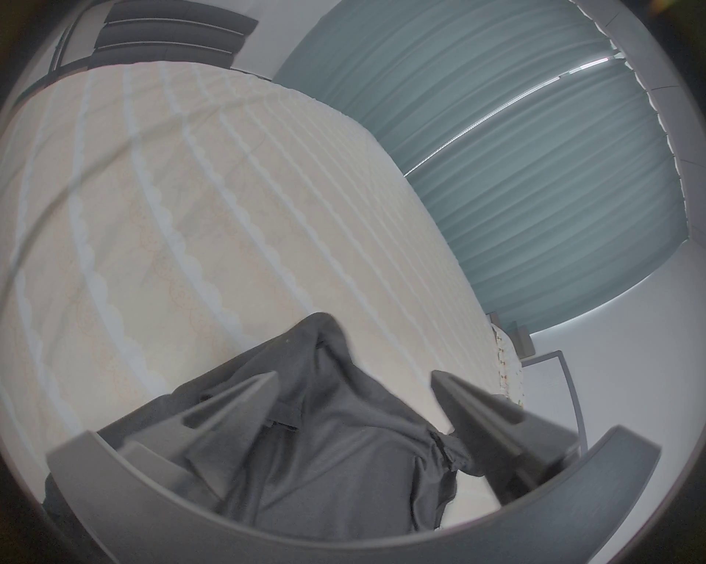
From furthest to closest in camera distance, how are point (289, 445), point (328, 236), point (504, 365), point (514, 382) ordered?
point (504, 365), point (514, 382), point (328, 236), point (289, 445)

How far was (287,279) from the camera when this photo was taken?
0.643 feet

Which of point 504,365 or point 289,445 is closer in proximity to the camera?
point 289,445

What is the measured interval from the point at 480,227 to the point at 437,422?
1.32 meters

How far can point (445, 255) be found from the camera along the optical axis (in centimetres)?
84.3

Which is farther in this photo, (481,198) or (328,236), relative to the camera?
(481,198)

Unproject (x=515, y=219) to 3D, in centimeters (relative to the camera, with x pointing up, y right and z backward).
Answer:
(42.3, 110.7, -101.0)

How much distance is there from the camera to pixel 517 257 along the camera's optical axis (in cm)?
110.8

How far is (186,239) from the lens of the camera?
134 millimetres

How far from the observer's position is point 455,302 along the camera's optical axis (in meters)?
0.63

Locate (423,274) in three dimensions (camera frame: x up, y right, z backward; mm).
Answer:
(19, 189, -491)

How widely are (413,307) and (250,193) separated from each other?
34.1 cm

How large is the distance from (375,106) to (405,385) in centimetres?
164.2

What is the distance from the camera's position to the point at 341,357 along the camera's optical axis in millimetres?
184

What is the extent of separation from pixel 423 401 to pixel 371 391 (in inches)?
5.83

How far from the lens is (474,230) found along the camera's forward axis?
1186 mm

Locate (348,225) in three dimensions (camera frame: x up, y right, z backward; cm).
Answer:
(9.8, -0.7, -32.4)

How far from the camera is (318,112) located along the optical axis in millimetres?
508

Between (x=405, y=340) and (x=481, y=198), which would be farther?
(x=481, y=198)

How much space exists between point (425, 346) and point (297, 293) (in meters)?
0.27

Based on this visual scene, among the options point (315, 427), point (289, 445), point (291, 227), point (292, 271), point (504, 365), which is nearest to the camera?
point (289, 445)

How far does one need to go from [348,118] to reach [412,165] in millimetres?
587

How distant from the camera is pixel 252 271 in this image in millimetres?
172
